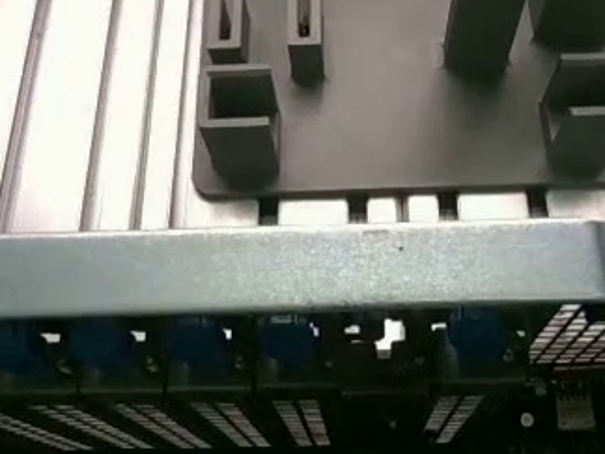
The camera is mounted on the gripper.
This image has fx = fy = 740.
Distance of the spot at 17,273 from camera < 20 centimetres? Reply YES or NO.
YES

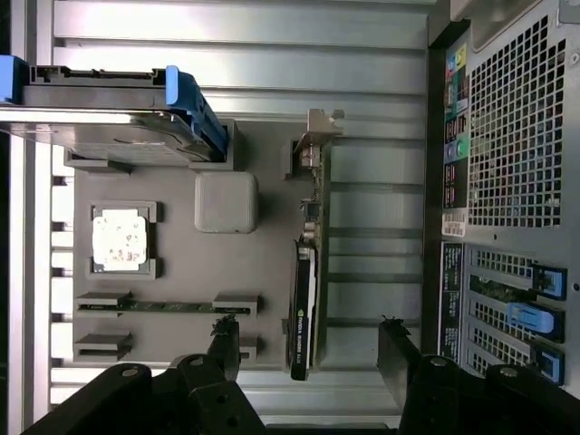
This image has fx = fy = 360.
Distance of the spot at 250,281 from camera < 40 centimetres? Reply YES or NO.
YES

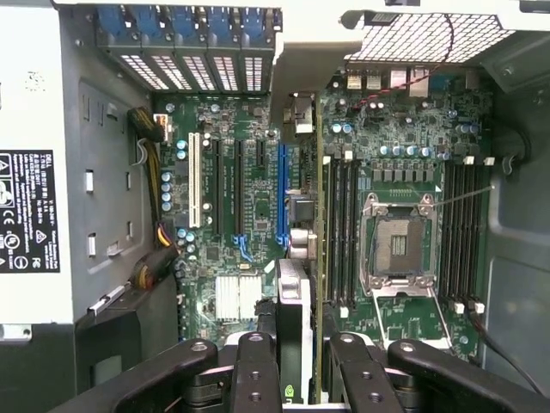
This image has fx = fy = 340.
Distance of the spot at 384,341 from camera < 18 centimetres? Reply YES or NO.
NO

